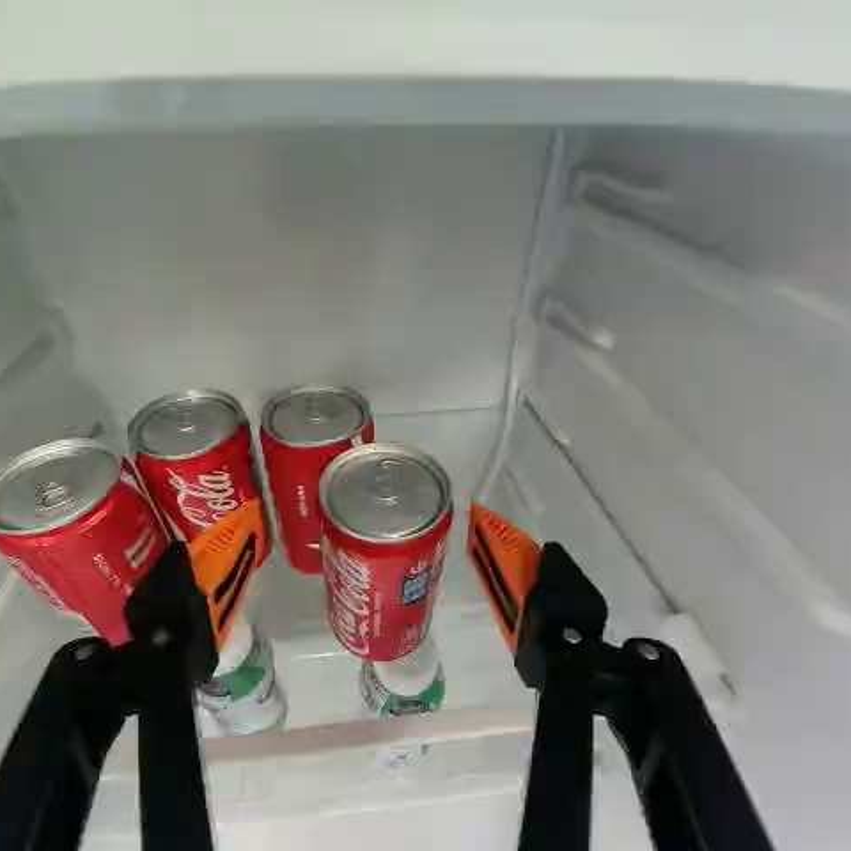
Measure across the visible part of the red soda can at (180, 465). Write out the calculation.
Physical span ≈ 5.4 cm
Opposite edges: (144, 484), (249, 432)
Span in pixels = sqrt((249 - 144)^2 + (484 - 432)^2) = 117 px
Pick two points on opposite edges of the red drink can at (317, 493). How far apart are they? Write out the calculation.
Physical span ≈ 10.7 cm
Opposite edges: (317, 387), (317, 573)
Span in pixels = 573 - 387 = 186 px
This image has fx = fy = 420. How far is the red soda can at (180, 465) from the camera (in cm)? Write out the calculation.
Depth = focal length * physical span / span in pixels = 420 * 5.4 / 117 = 19.4 cm
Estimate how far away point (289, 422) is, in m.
0.207
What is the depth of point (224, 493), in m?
0.209
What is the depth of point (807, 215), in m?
0.154
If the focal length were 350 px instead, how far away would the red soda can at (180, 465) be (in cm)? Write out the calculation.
Depth = focal length * physical span / span in pixels = 350 * 5.4 / 117 = 16.2 cm
